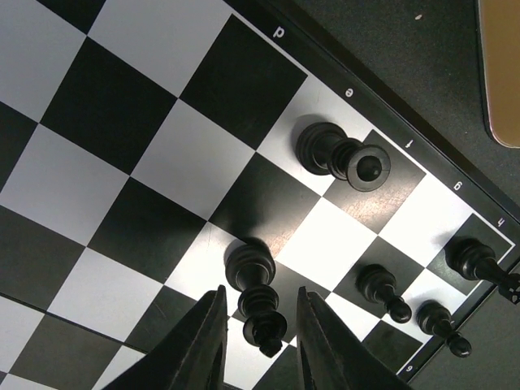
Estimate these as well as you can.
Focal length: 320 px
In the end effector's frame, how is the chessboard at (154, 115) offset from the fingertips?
0.036 m to the left / 0.050 m up / 0.034 m forward
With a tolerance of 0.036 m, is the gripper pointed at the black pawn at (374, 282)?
no
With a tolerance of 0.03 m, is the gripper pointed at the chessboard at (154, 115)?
no
